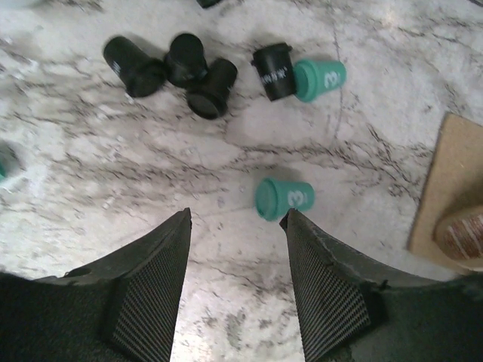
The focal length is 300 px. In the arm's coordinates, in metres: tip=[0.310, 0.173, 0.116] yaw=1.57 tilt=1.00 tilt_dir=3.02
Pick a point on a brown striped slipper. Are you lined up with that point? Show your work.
Brown striped slipper: at (458, 233)
Going straight down, the gripper lands at: (213, 217)
Error right in the image ≈ 0.226 m
Error up in the image ≈ -0.016 m
Image right, in the arm's axes = (cos(yaw), sin(yaw)) = (cos(1.57), sin(1.57)) = (0.001, 1.000)
Image up, in the arm's axes = (-sin(yaw), cos(yaw)) = (-1.000, 0.001)
Move = error right × image right + error up × image up = 0.226 × (0.001, 1.000) + (-0.016) × (-1.000, 0.001) = (0.016, 0.226) m
New position = tip + move = (0.310, 0.173) + (0.016, 0.226) = (0.326, 0.399) m
Length of the move = √(0.016² + 0.226²) = 0.227 m
Lined up (within 0.02 m)? 0.227 ≥ 0.02, so no
